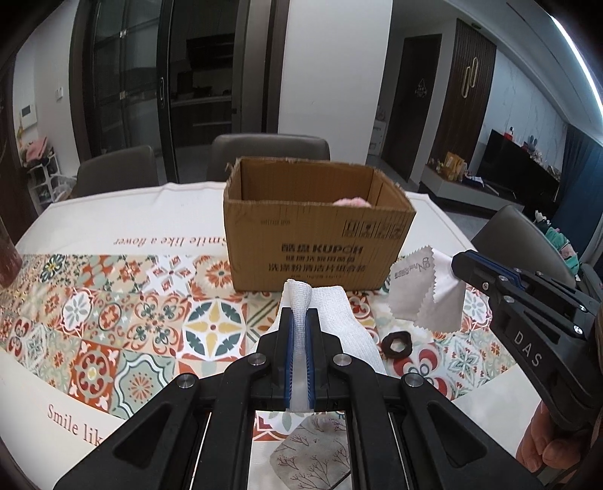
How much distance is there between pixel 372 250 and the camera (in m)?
0.288

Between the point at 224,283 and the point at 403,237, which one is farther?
the point at 224,283

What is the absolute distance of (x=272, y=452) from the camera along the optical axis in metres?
0.176

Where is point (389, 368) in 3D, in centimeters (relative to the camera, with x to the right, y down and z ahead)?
(11.7, 14.5, 25.8)

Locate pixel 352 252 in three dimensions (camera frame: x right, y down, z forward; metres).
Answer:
(0.069, -0.005, 0.288)

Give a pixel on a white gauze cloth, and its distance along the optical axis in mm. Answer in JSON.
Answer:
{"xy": [332, 313], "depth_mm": 127}

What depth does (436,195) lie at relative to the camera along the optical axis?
2.025m

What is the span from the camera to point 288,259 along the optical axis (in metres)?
0.287

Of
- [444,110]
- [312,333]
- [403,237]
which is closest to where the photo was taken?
[312,333]

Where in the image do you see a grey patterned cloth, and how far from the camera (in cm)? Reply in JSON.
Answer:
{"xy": [312, 455], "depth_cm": 16.1}

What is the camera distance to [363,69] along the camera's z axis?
968mm

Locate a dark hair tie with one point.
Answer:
(396,343)

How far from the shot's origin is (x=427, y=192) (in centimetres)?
220.2

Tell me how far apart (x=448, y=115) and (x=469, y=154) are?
2.054 ft

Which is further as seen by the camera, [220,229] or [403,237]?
[220,229]

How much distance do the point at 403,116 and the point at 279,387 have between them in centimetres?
348.1

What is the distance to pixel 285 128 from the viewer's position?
47.91 inches

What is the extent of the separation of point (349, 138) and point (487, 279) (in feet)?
4.621

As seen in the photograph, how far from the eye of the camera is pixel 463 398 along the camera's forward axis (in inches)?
8.50

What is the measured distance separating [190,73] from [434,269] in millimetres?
3885
